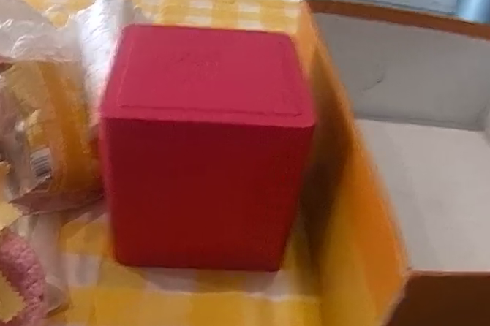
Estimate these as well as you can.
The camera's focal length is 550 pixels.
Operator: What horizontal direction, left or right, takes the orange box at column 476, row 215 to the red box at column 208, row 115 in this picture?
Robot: left
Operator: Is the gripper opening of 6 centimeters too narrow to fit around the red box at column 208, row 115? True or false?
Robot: true
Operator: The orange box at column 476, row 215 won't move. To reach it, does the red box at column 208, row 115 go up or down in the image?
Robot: down
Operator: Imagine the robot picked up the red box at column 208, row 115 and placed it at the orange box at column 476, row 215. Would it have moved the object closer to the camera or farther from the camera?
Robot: farther
